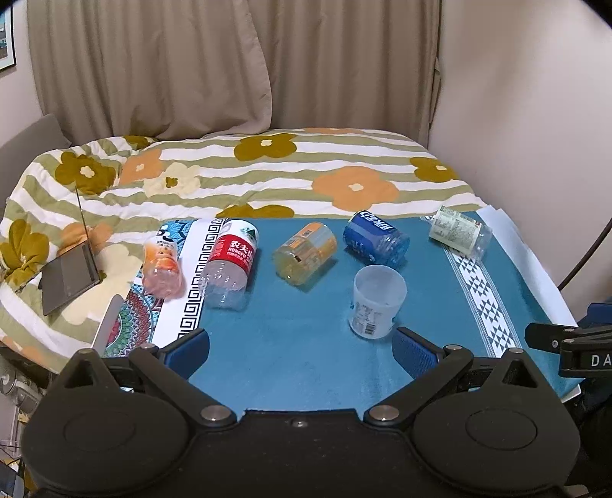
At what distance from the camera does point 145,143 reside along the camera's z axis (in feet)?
4.141

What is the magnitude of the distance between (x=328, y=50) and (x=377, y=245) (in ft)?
4.065

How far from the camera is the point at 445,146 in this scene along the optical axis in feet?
3.946

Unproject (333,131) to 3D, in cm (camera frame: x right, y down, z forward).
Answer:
(15.9, -63.3, 124.1)

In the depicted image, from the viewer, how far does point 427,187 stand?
0.894 m

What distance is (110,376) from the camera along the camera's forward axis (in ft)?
0.228

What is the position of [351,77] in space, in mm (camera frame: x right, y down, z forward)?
(265, -962, 1217)

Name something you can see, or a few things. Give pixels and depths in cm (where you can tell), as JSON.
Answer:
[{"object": "small orange-labelled bottle", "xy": [161, 266], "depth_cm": 34.7}, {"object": "red-labelled clear bottle", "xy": [230, 262]}]

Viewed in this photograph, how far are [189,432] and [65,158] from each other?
1350 millimetres

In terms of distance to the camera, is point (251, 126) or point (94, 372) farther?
point (251, 126)

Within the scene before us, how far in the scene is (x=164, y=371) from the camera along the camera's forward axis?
0.077 meters

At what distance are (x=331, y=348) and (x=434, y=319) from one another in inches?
5.93

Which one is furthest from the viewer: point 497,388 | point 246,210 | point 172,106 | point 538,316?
point 172,106

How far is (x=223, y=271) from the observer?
35.1 cm

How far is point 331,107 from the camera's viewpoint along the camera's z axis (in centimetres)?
132.3

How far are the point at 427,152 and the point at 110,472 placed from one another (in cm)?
141.3

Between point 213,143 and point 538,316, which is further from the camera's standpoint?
point 213,143

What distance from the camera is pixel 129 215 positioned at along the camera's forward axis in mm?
836
